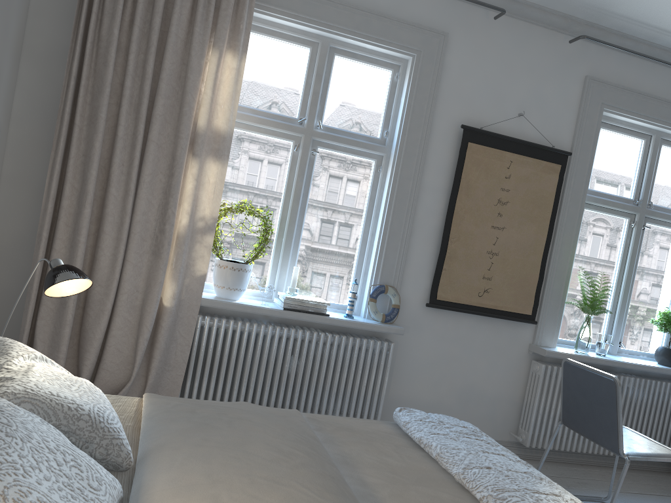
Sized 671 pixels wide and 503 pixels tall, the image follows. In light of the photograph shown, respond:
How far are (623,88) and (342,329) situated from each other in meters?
2.44

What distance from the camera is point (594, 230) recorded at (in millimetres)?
4028

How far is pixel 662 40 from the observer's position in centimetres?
370

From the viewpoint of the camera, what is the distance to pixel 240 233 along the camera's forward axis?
130 inches

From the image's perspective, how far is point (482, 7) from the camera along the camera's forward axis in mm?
3554

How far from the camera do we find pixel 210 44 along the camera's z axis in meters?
3.01

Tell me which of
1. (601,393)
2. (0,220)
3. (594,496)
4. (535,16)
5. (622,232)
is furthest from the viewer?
(622,232)

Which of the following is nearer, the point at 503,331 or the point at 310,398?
the point at 310,398

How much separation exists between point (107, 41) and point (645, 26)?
3.11 meters

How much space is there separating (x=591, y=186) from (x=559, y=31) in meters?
1.05

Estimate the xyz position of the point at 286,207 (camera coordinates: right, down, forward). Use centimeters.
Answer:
(-29, -32, 345)

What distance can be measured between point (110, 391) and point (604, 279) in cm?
328

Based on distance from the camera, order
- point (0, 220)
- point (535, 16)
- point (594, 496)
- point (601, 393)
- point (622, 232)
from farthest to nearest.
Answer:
point (622, 232) > point (535, 16) > point (594, 496) > point (0, 220) > point (601, 393)

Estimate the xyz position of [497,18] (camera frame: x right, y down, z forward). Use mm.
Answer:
(964, -1454, 3467)

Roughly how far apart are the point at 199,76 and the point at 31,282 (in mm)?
1295

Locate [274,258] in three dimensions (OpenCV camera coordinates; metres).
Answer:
(-0.36, -0.02, 3.46)

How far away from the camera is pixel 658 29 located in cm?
357

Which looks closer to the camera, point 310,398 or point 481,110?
point 310,398

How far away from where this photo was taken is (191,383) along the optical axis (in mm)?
3296

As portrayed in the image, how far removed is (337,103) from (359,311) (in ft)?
4.18

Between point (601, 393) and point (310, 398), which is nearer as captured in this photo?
point (601, 393)

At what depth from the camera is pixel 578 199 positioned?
12.5 ft

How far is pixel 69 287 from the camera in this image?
209 centimetres
